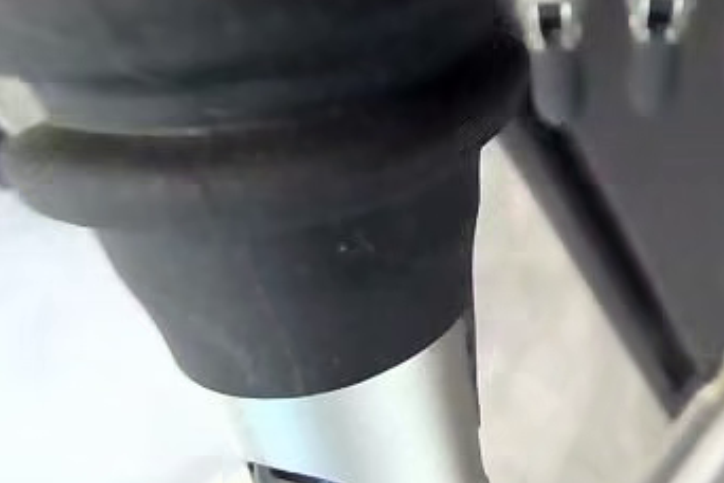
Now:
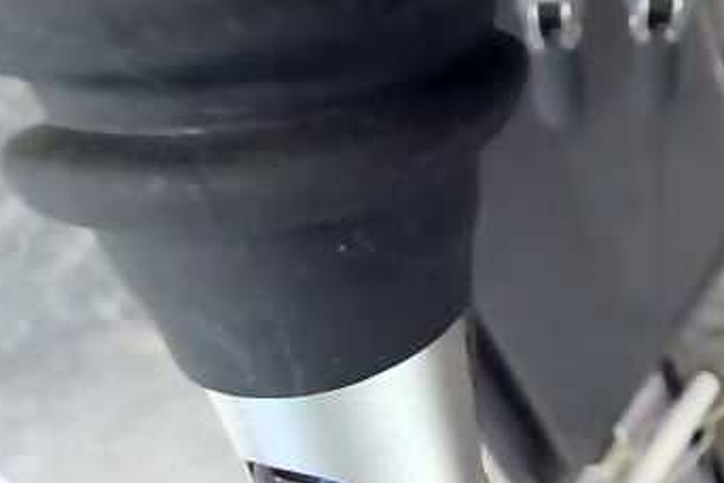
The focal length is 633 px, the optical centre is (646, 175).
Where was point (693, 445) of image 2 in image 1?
out of view
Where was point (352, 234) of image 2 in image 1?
on the gripper
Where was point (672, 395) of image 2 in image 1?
out of view
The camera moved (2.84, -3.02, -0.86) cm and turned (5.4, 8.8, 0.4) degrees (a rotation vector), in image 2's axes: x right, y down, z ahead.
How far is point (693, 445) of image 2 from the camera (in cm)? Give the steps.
In image 1: out of view, so can't triangulate
Estimated depth: about 132.6 cm
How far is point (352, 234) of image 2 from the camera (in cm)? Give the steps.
In image 1: it moves with the camera, so can't triangulate
Estimated depth: about 10.5 cm
